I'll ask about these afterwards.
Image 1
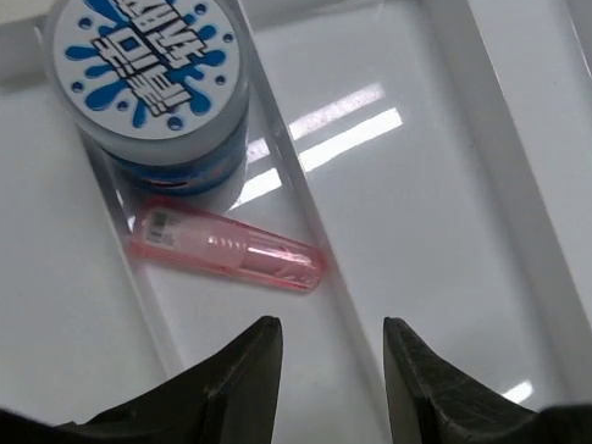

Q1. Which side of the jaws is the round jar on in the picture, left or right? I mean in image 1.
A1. left

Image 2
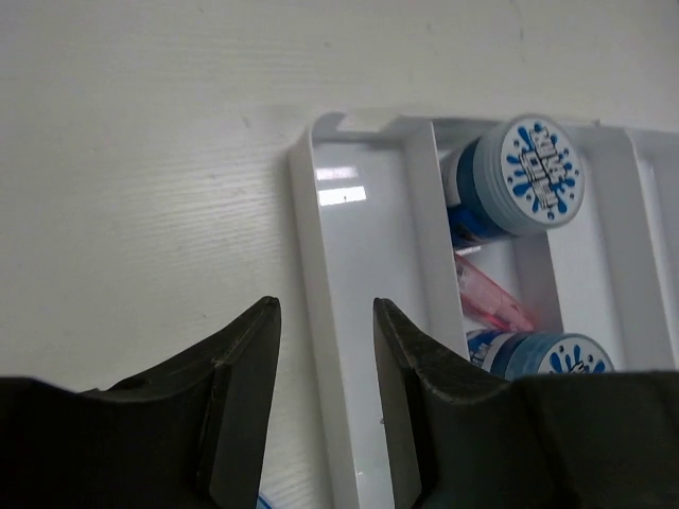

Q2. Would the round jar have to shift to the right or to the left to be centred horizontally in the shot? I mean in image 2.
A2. left

